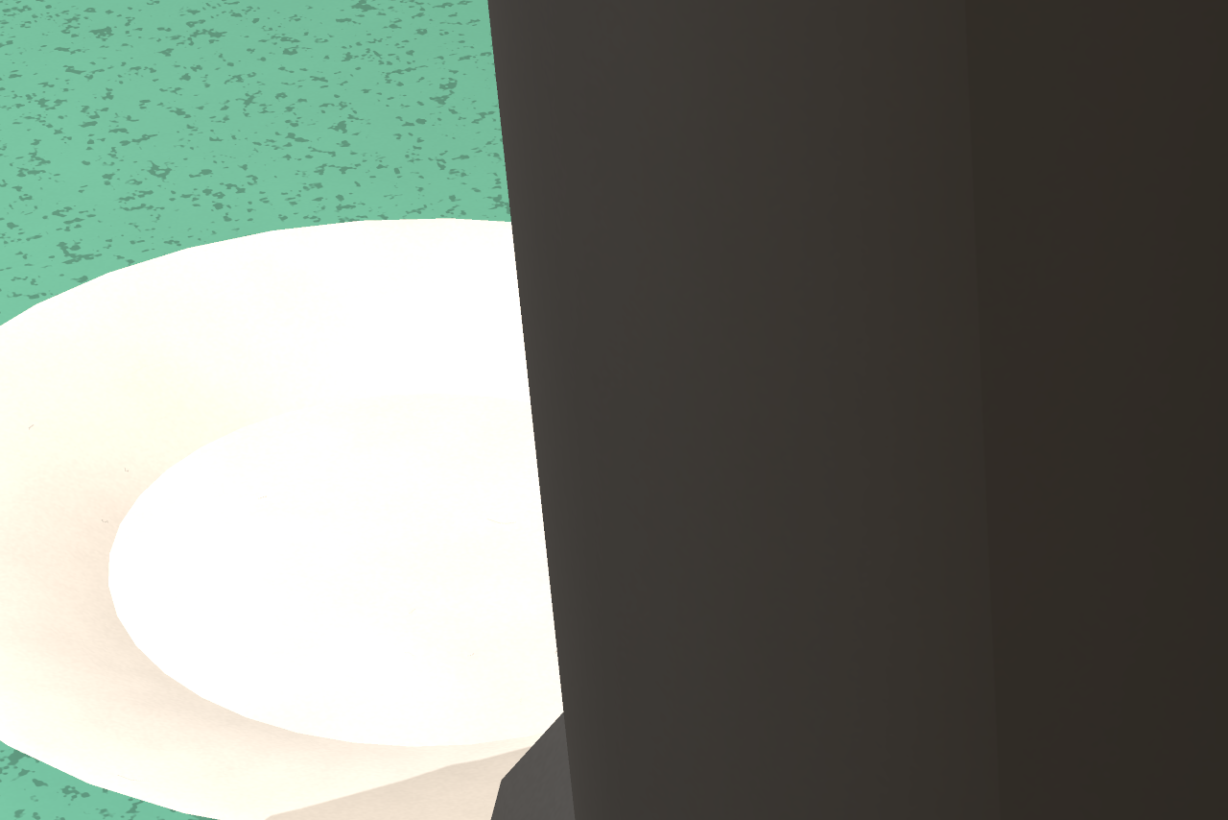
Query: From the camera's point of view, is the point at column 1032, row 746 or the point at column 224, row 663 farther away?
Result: the point at column 224, row 663
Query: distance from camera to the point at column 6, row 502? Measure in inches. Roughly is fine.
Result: 27 inches
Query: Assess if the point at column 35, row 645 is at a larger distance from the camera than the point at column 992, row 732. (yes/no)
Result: yes
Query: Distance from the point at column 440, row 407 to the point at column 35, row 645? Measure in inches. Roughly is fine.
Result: 4 inches
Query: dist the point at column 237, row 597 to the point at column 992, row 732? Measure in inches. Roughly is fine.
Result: 14 inches
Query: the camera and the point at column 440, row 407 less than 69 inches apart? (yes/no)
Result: yes
